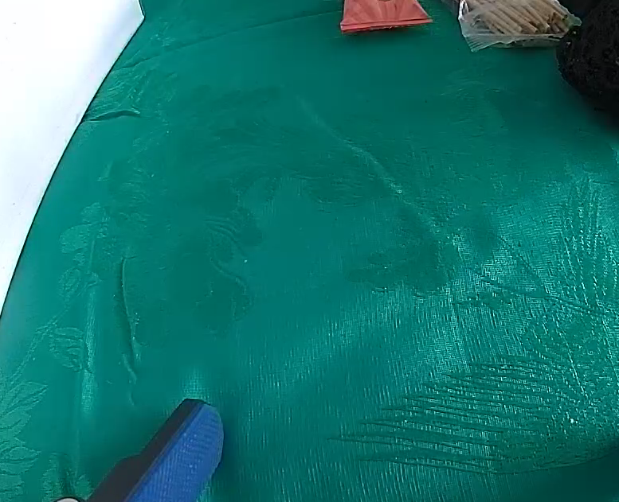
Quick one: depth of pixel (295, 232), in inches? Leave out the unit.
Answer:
6.0
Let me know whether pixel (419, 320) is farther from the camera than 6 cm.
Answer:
Yes
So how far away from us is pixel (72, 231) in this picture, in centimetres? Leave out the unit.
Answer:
17.6
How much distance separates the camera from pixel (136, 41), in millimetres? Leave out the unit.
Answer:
274
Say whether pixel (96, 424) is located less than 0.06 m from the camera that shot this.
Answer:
No
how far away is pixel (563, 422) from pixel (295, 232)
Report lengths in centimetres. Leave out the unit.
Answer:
9.5
